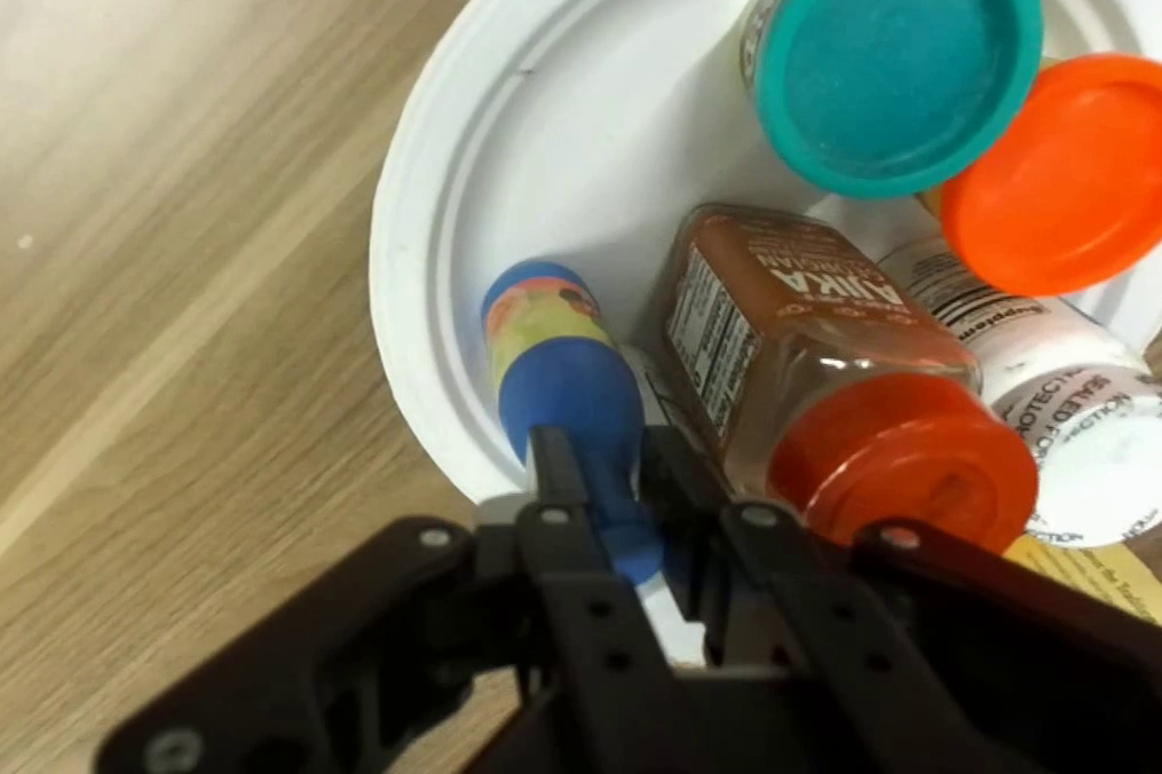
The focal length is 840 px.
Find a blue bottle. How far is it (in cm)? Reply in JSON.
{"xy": [568, 380], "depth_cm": 17.9}
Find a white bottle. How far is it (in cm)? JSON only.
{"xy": [1076, 408], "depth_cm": 17.0}
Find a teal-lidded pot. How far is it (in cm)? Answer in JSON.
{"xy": [901, 70], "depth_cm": 16.2}
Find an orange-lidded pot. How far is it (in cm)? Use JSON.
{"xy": [1072, 172], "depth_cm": 17.4}
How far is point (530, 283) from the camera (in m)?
0.22
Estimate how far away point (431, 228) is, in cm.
21.8
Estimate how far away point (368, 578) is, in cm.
11.0
